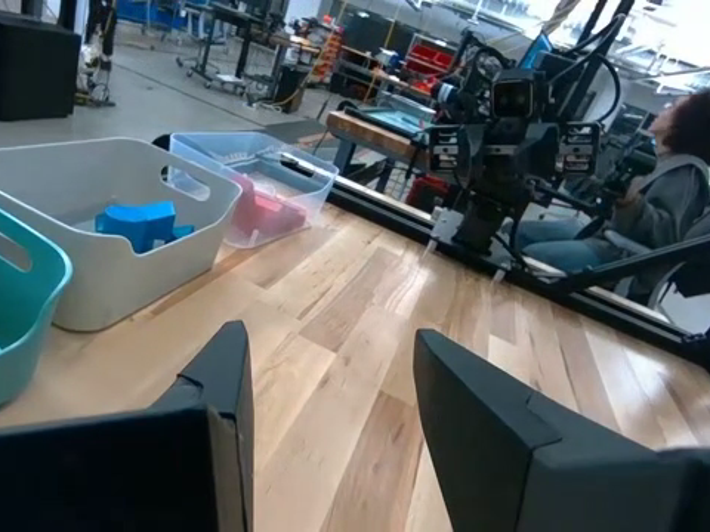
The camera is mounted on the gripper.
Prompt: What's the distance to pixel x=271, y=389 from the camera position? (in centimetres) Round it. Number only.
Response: 33

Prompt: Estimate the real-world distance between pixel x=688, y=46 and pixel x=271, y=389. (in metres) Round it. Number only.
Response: 4.37

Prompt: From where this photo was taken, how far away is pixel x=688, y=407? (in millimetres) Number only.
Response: 551

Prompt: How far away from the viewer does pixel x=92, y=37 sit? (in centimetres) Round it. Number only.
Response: 351

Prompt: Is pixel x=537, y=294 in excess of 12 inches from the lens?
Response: yes

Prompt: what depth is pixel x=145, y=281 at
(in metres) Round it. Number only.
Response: 0.34

